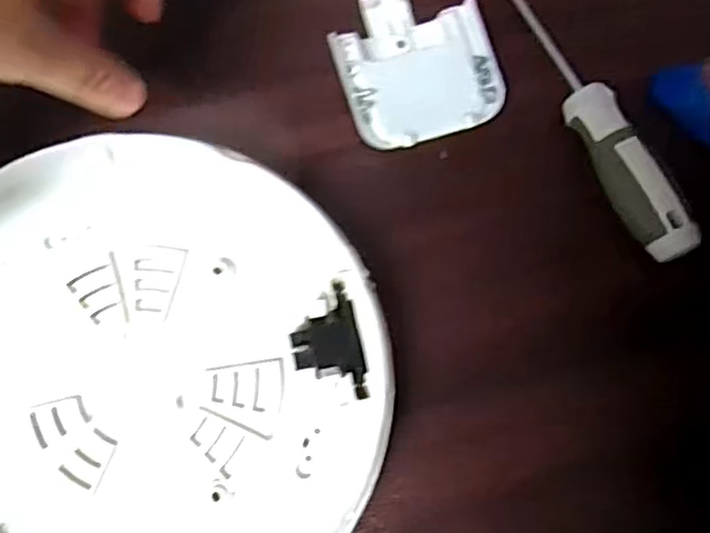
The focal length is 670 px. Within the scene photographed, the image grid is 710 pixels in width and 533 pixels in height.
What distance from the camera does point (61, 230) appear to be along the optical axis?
305 millimetres

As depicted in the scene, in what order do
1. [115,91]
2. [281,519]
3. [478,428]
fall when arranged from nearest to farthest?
[115,91], [281,519], [478,428]

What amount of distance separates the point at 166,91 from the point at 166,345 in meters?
0.123

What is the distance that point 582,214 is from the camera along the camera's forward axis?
1.090 feet

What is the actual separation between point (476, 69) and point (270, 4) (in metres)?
0.113

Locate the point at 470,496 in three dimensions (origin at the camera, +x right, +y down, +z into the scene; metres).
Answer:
(0.052, 0.105, 0.310)

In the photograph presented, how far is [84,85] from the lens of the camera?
22.9cm

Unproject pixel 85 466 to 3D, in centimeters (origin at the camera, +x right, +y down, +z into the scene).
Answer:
(-11.2, 8.3, 27.1)

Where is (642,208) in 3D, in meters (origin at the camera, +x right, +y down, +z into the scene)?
(0.128, -0.025, 0.309)

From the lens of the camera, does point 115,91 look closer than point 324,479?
Yes

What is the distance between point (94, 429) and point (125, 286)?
0.204ft

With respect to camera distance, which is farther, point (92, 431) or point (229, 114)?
point (229, 114)

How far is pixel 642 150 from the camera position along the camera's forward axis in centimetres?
31.2

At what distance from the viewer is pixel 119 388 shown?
284 millimetres

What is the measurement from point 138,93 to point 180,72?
8.6 cm

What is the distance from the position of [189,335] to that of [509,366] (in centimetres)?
15.0

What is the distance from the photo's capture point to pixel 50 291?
289mm

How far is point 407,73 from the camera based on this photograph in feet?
1.080

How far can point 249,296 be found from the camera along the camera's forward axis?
11.54 inches

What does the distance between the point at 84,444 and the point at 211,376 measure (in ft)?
0.195

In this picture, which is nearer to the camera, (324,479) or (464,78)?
(324,479)

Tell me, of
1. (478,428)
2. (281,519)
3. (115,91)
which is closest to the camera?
(115,91)

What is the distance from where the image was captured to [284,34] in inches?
13.78
